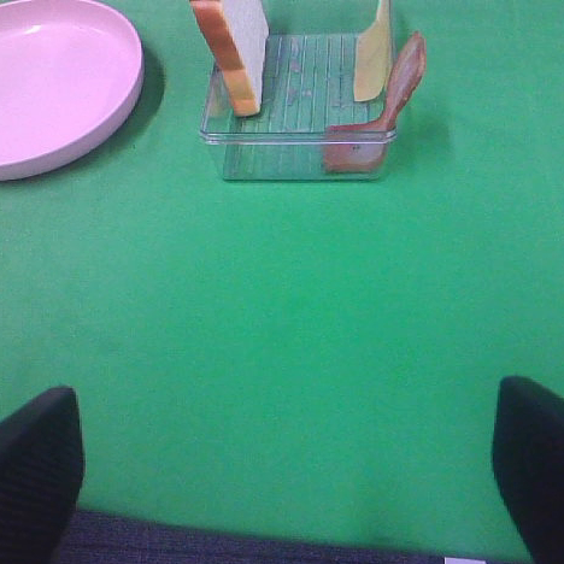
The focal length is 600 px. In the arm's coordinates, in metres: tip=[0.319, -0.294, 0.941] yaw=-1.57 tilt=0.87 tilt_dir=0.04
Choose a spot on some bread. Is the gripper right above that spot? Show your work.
Bread: pixel (231, 24)
Spot straight below the gripper: (289, 531)
Offset right in the picture ≈ -0.037 m
Offset up in the picture ≈ 0.317 m
Picture right, in the arm's axes = (cos(yaw), sin(yaw)) = (cos(-1.57), sin(-1.57)) = (0.001, -1.000)
Picture up, in the arm's axes = (-sin(yaw), cos(yaw)) = (1.000, 0.001)
Move = offset right × picture right + offset up × picture up = -0.037 × (0.001, -1.000) + 0.317 × (1.000, 0.001) = (0.317, 0.037) m
Goal = tip + move = (0.319, -0.294) + (0.317, 0.037) = (0.636, -0.257) m
Distance to move = √(0.317² + 0.037²) = 0.319 m
Lined up (within 0.02 m)? 0.319 ≥ 0.02, so no
